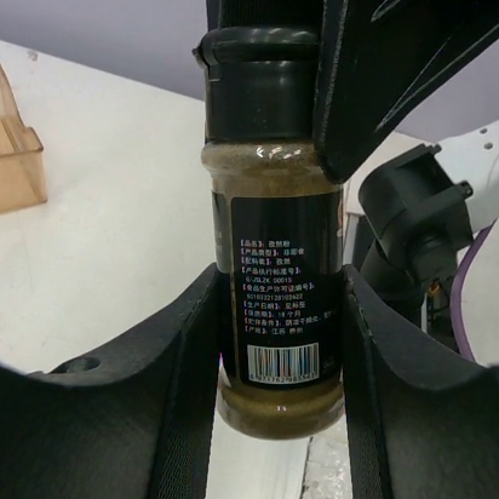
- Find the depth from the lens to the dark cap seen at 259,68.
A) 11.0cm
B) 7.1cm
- A)
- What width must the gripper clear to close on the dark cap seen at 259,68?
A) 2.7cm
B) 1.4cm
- A)
